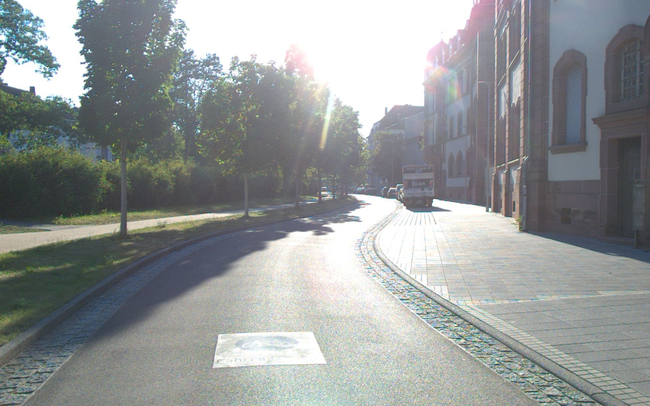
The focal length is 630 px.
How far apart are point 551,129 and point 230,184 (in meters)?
29.5

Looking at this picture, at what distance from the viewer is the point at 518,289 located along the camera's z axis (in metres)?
9.03

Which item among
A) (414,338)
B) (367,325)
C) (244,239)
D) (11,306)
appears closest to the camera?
(414,338)

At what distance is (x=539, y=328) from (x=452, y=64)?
220 ft

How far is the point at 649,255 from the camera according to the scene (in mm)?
12218

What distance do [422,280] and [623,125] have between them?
8.12m

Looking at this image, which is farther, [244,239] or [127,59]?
[244,239]

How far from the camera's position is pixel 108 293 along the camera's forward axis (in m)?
9.33

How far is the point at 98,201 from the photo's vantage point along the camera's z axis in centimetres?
2579

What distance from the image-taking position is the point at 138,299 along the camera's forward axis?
8.57 metres

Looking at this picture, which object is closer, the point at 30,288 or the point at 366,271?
the point at 30,288

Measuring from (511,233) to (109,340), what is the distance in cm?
1393

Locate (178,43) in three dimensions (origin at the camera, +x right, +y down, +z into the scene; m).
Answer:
(-3.97, -4.13, 17.00)

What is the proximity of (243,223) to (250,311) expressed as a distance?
1540cm

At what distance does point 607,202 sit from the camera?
15848 mm

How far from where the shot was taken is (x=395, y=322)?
7061 mm

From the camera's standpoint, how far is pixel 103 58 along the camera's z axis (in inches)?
629

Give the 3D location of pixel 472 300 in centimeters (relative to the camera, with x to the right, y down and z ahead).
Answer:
(201, 126, 847)

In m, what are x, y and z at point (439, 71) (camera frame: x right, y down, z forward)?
(14.12, -15.46, 76.20)

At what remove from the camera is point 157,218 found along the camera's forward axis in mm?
25539

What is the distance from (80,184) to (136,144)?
30.3 feet

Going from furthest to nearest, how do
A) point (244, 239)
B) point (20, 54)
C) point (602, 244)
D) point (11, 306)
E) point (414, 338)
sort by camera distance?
point (20, 54)
point (244, 239)
point (602, 244)
point (11, 306)
point (414, 338)

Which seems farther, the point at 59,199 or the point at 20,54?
the point at 20,54
